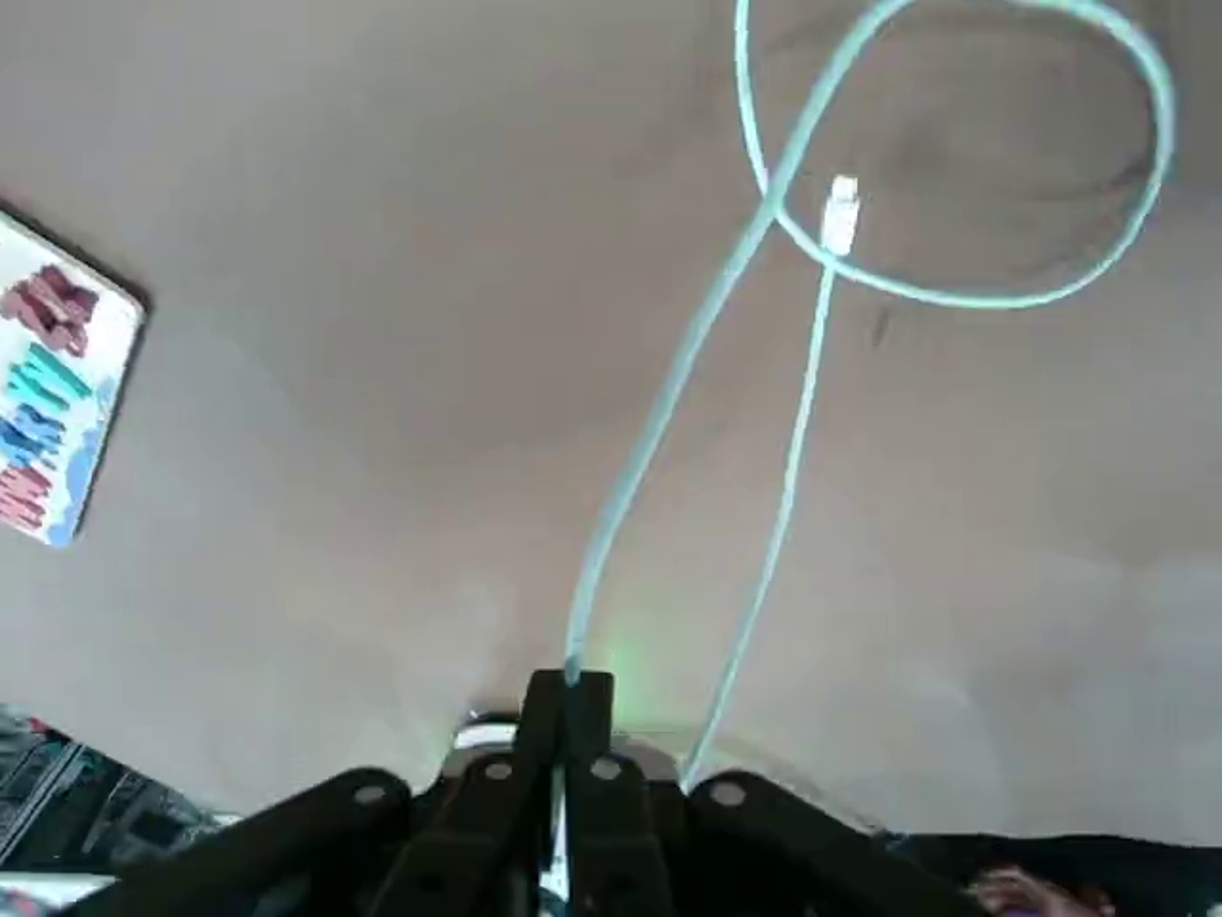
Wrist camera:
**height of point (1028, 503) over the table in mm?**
0 mm.

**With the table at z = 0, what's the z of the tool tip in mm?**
188 mm.

